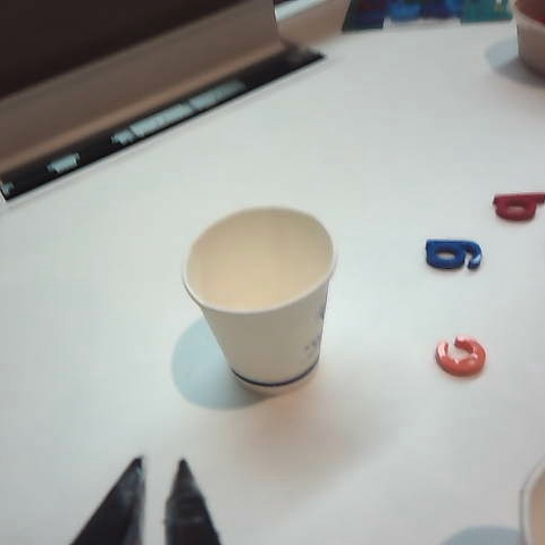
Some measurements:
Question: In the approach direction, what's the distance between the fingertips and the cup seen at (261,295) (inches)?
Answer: about 7.3 inches

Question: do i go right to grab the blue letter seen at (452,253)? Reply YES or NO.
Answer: YES

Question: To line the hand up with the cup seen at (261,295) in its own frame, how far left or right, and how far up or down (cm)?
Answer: right: 3.8 centimetres; down: 7.4 centimetres

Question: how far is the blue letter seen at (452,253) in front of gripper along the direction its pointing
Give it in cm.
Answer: about 23.2 centimetres

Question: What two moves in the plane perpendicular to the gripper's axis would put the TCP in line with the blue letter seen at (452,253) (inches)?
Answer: right: 6.4 inches; down: 2.7 inches

